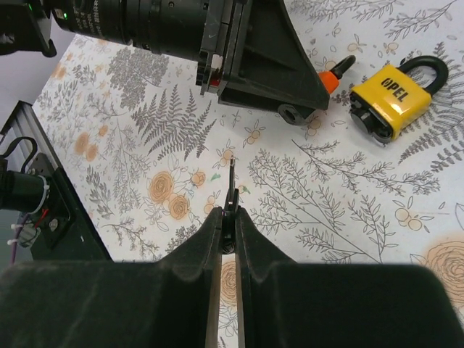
Width-wise, the padlock near (388, 101) comes in at 2 inches.
In camera coordinates, the padlock near (388, 101) has a depth of 8 inches.
